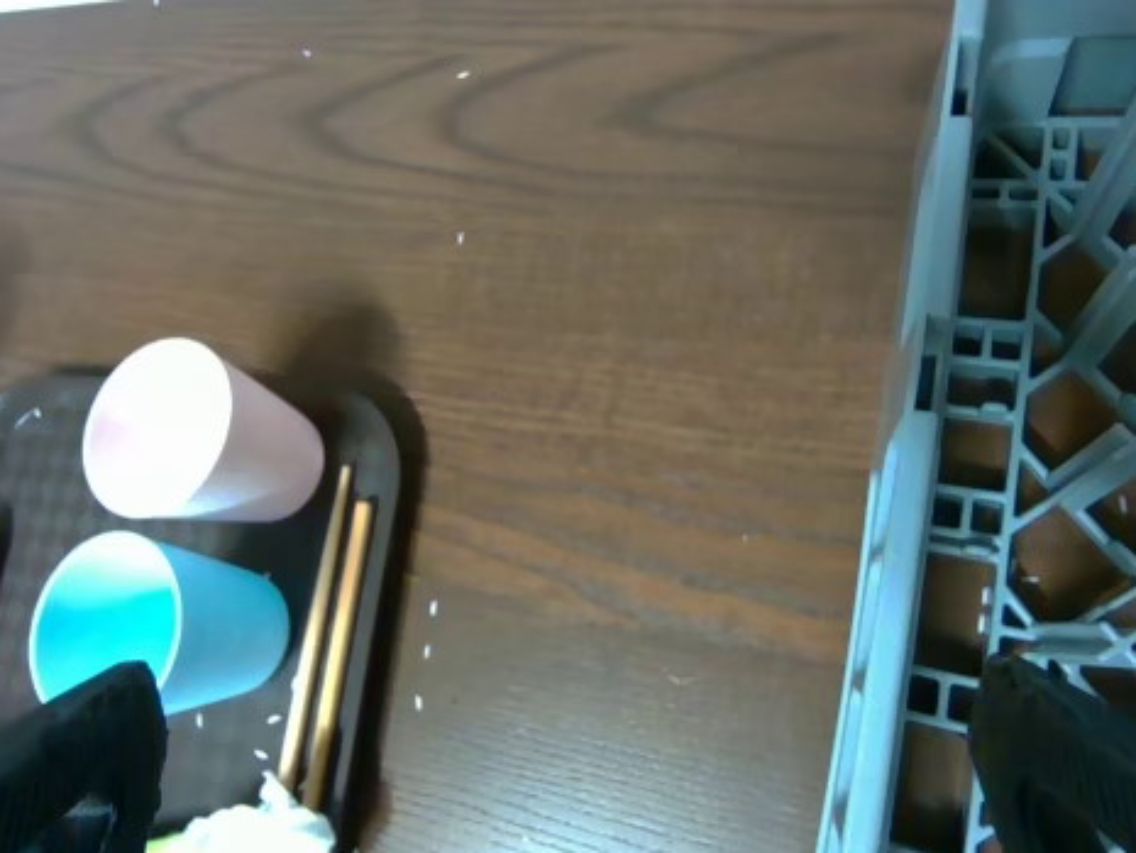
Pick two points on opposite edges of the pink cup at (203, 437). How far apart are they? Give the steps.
Actual size ≈ 7.1 cm
Edges: (201, 516), (206, 348)
Size in pixels = √((206 - 201)² + (516 - 348)²) = 168 px
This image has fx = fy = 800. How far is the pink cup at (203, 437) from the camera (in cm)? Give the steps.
Distance = focal length · actual size / size in pixels = 800 · 7.1 / 168 = 33.8 cm
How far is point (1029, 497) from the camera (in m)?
0.29
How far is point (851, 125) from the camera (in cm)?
35.8
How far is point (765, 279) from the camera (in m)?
0.35
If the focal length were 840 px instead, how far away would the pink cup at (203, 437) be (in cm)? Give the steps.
Distance = focal length · actual size / size in pixels = 840 · 7.1 / 168 = 35.5 cm
